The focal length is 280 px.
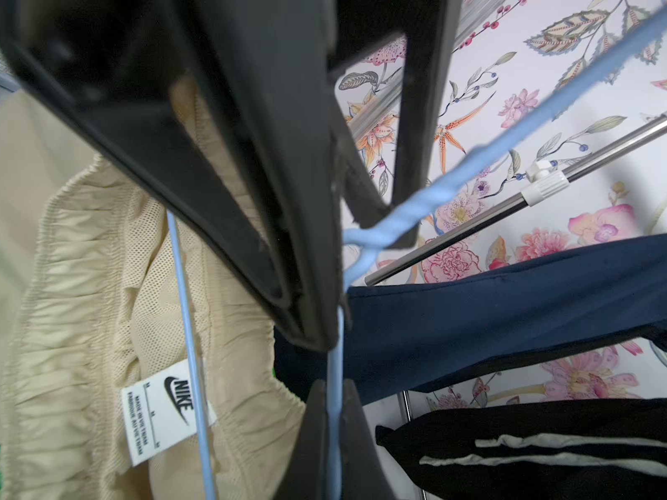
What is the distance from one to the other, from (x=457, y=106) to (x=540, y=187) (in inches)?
14.14

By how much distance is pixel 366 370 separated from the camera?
30.3 centimetres

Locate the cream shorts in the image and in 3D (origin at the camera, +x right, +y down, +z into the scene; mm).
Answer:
(71,260), at (-125, 5, 132)

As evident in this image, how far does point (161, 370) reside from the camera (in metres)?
0.136

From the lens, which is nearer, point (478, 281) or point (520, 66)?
point (478, 281)

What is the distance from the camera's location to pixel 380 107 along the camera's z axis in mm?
758

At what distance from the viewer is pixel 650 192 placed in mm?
450

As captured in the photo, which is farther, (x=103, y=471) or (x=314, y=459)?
(x=103, y=471)

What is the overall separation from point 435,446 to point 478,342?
0.255 meters

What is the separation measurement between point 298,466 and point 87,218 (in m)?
0.141

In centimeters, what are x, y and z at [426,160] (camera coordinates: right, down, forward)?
(2.7, -2.4, 8.0)

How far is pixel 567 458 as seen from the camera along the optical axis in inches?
11.83

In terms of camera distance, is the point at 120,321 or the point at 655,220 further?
the point at 655,220

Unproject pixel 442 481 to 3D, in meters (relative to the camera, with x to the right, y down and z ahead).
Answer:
(0.144, 0.285, 0.382)

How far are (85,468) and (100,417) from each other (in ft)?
0.059

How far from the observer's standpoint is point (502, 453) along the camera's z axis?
0.348 meters

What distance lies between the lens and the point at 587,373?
504 millimetres

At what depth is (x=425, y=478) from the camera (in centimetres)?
39.9
